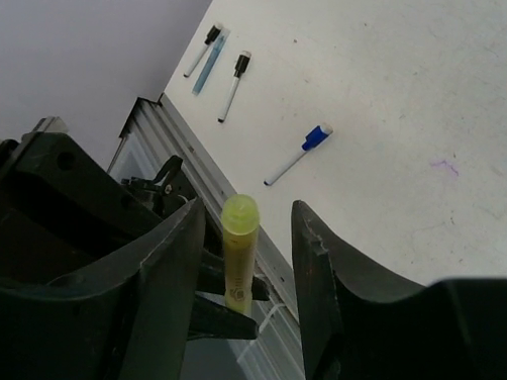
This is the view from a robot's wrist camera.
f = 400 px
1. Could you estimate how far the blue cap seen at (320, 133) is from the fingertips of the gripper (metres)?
0.308
